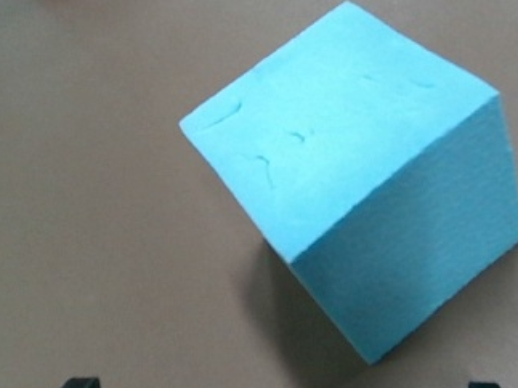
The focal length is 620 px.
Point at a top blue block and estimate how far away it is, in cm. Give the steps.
Pixel: (350, 101)
Edges: (233, 193), (416, 45)
Size in the image = sqrt((416 - 233)^2 + (193 - 45)^2) = 235 px
Actual size ≈ 5.7 cm
Depth = focal length * actual size / size in the image = 620 * 5.7 / 235 = 15.0 cm
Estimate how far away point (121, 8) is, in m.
0.35
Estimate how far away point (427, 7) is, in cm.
25.9
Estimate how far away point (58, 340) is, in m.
0.22
